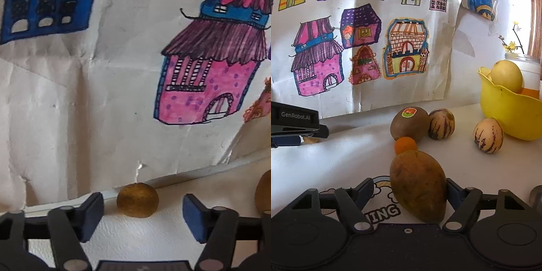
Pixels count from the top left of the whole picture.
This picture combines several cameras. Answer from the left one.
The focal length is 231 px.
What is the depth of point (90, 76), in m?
0.099
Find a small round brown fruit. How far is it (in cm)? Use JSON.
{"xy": [138, 200], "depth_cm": 15.9}
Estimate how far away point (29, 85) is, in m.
0.086
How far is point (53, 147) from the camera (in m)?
0.101
